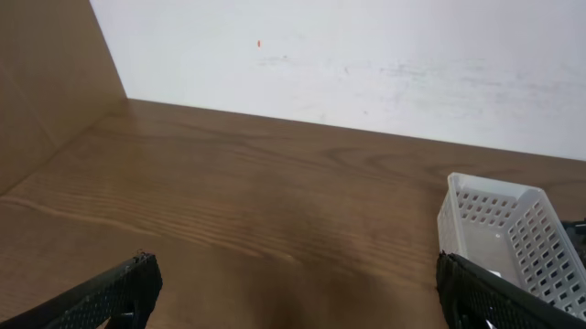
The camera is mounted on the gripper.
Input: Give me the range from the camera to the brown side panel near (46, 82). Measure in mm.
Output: 531
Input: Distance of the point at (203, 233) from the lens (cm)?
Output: 44.8
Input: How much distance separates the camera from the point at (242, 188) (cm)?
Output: 51.8
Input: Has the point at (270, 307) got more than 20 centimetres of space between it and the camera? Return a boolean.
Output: True
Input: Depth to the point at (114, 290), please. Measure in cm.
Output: 7.3
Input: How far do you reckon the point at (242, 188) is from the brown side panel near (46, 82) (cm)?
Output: 40.5
